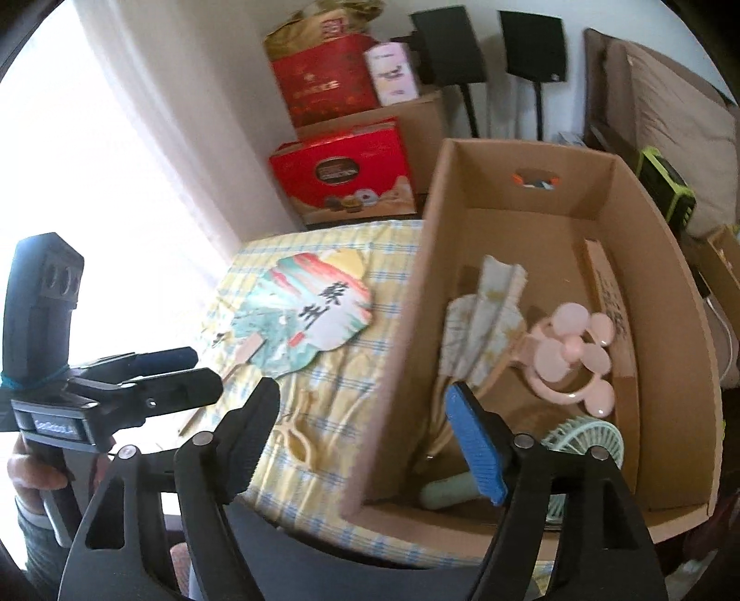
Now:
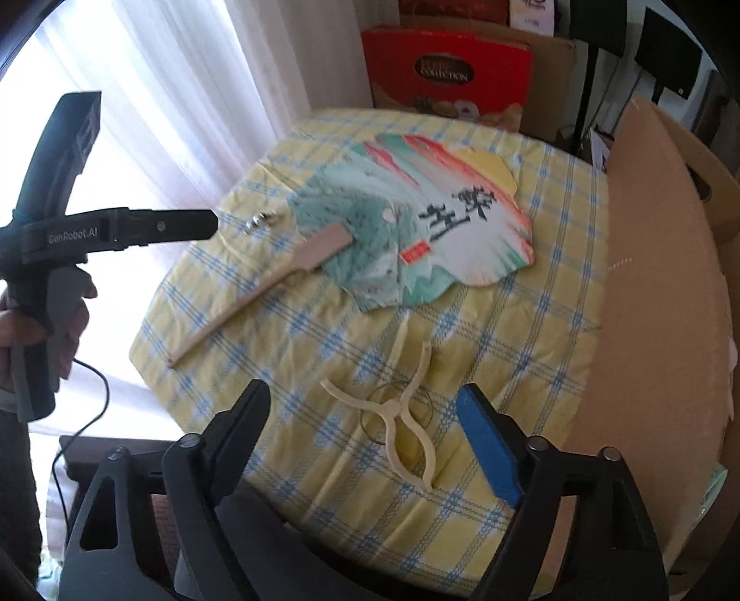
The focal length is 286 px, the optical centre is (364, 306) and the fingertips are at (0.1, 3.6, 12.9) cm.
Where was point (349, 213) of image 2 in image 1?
[262, 324]
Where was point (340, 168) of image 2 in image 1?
[257, 293]
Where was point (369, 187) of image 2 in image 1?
[272, 304]
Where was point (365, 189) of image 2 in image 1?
[270, 306]
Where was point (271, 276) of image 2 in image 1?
[226, 371]
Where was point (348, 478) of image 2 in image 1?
[275, 472]
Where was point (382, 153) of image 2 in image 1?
[280, 275]
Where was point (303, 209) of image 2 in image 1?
[237, 327]
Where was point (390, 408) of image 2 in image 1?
[285, 427]
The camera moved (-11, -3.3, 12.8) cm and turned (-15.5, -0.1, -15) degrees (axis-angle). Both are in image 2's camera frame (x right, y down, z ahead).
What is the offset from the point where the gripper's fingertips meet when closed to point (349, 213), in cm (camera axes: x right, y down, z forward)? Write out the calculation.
Same point in image 1: (262, 324)
Lens distortion: too large to triangulate
Depth ≈ 21.9 cm
Right of the camera ≈ -1.1 cm
Down from the camera ≈ -7.4 cm
Offset = (right, down, depth) − fingertips = (-1.1, -7.4, 21.9) − (0.1, 3.6, 12.9) = (-1.2, -11.0, 9.0) cm
Would the fingertips close on that exact spot? no
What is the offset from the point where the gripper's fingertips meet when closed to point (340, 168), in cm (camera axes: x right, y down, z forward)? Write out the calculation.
Same point in image 1: (257, 293)
Lens distortion: too large to triangulate
Depth ≈ 24.7 cm
Right of the camera ≈ -2.2 cm
Down from the camera ≈ -13.1 cm
Offset = (right, down, depth) − fingertips = (-2.2, -13.1, 24.7) − (0.1, 3.6, 12.9) = (-2.3, -16.7, 11.8) cm
Would the fingertips close on that exact spot? no
